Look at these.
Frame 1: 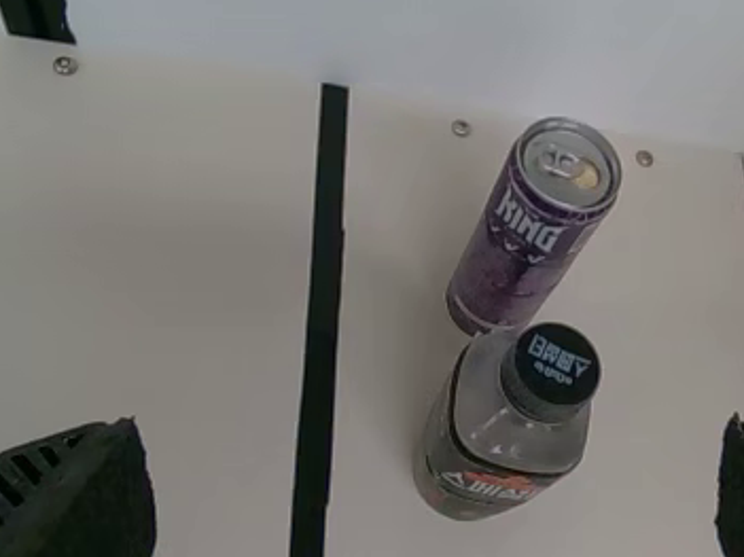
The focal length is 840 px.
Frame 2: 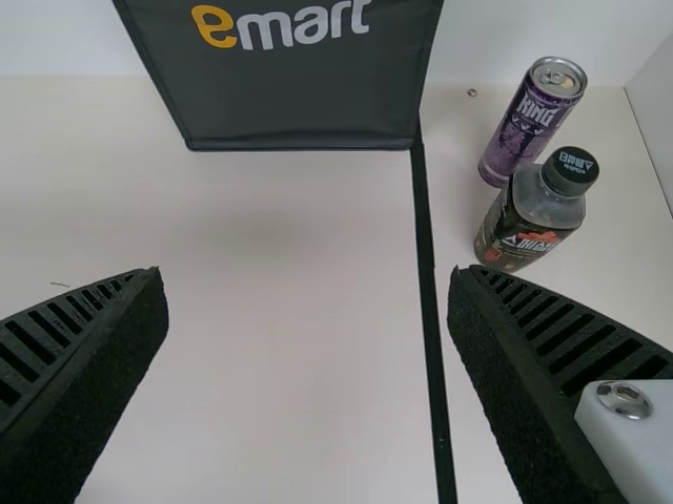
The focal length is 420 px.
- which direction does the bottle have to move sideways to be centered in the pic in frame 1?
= left
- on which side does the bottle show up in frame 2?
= right
